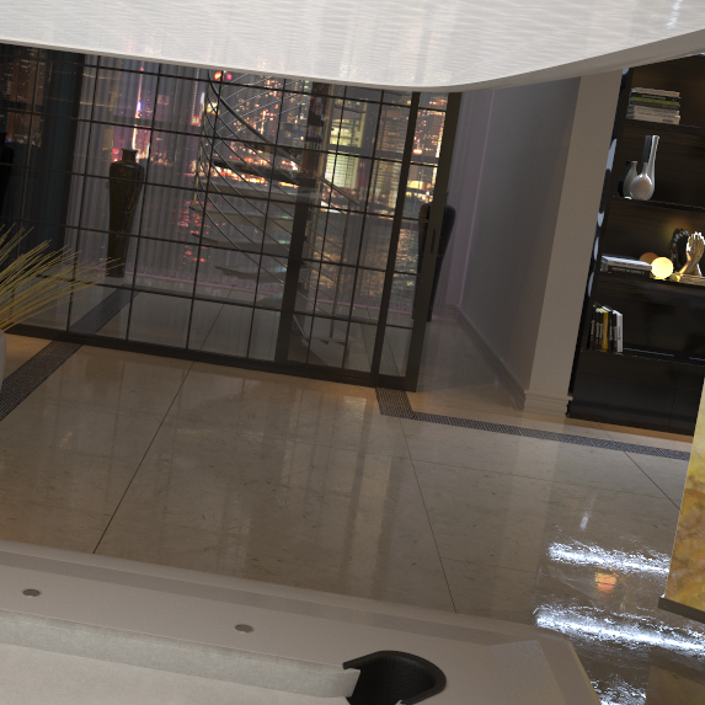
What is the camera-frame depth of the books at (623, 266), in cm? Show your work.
Edge pixels: (601, 263), (651, 269)
Physical size across the line of sight ~ 31.6 cm
Size in the image = sqrt((651 - 601)**2 + (269 - 263)**2) = 50 px
Focal length ~ 1090 px
Depth = focal length * physical size / size in the image = 1090 * 31.6 / 50 = 688.9 cm
